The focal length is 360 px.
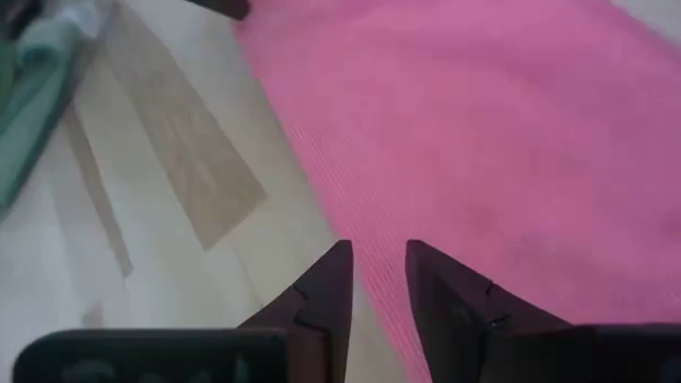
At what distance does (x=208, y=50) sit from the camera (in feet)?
0.840

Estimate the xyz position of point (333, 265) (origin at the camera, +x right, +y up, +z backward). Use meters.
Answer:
(-0.002, -0.017, -0.084)

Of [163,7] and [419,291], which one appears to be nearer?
[419,291]

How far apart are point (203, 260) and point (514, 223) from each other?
5.96 inches

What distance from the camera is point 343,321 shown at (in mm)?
75

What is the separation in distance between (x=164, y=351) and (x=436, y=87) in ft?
0.550

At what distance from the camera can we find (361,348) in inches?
5.73

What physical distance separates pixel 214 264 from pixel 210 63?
0.471 ft

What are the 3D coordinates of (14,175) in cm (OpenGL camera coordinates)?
(-25.8, 1.2, -28.5)

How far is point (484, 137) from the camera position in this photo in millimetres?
156

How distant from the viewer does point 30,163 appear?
29.0 cm

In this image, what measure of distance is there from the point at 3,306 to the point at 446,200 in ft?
0.949

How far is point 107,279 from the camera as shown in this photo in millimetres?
212

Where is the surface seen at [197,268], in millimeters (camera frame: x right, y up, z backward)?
(-76, -41, -191)

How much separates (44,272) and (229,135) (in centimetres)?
15.5

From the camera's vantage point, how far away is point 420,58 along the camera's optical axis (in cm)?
18.5

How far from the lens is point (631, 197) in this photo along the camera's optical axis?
0.128 metres

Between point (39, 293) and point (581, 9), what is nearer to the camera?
point (581, 9)

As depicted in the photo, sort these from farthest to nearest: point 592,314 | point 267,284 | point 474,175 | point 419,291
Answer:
point 267,284 > point 474,175 > point 592,314 > point 419,291

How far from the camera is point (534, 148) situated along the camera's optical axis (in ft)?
0.483

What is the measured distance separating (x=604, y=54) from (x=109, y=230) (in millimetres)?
282

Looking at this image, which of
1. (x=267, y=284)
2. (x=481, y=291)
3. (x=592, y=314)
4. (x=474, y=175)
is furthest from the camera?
(x=267, y=284)

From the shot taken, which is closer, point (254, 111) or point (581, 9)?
point (581, 9)
